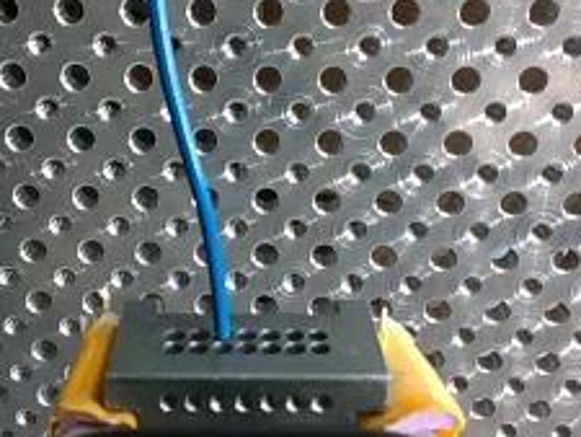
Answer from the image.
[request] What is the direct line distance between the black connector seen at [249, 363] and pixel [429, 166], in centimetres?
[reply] 15.8 cm
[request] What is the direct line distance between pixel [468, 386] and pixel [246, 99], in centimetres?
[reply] 13.3 cm
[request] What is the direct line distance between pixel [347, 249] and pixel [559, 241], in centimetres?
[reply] 7.0 cm
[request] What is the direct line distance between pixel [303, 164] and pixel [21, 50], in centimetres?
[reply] 9.5 cm
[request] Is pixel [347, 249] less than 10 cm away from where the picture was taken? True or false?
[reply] false
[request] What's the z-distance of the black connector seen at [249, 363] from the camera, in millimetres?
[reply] 110 mm
